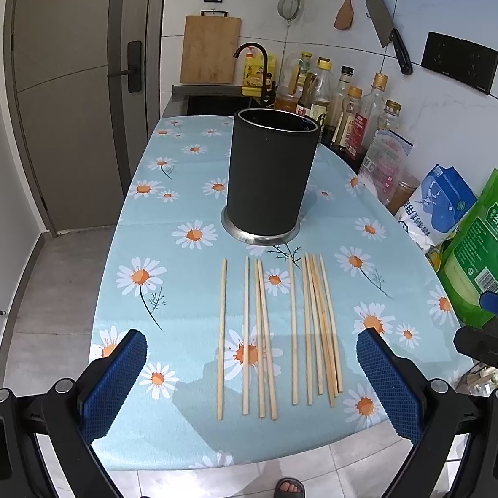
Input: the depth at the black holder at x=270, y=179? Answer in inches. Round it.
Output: Maybe 12 in.
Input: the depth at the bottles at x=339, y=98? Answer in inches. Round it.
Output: Maybe 22 in.
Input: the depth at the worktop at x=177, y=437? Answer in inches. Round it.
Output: Maybe 7 in.
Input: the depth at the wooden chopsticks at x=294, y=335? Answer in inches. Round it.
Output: Maybe 11 in.
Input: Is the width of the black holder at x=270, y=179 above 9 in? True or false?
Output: False
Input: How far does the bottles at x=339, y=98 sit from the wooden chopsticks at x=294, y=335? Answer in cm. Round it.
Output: approx 62 cm
